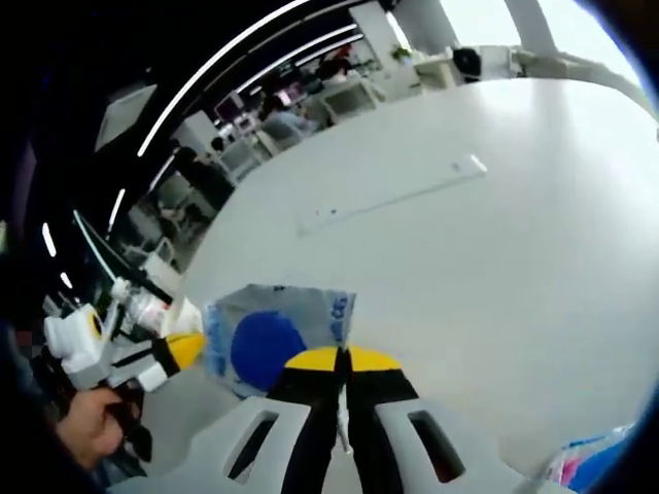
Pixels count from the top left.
Relative to the camera, pixel (x=378, y=196) sits at a depth of 0.3 m.
The depth of pixel (x=211, y=95) is 3.6 m.
In camera coordinates, pixel (x=168, y=171) has a depth of 3.6 m.
Pixel (x=168, y=171) and pixel (x=378, y=196) sit about 5.5 m from each other.
